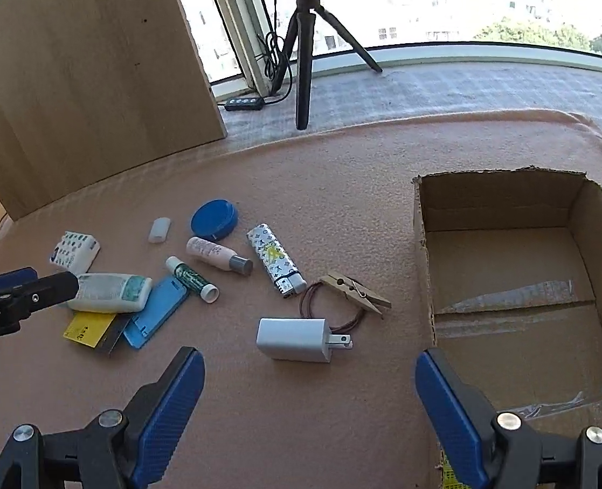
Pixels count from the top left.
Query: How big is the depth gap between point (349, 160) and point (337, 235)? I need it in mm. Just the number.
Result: 58
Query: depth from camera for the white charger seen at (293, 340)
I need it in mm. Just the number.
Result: 214
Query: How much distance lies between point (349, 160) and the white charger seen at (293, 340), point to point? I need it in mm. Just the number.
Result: 221
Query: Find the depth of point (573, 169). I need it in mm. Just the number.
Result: 282
